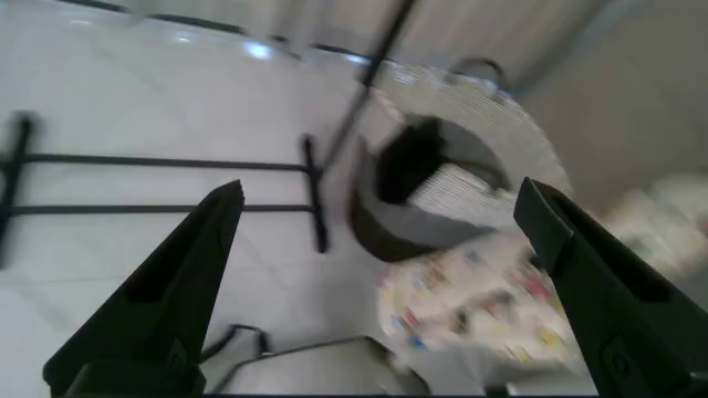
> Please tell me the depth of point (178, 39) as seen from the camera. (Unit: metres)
1.220m
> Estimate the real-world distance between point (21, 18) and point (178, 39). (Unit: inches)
16.2in
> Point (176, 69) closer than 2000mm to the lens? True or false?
true
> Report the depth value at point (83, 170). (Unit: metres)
0.883m
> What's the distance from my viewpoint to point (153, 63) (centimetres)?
113.1cm
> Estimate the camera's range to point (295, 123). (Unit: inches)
48.4in
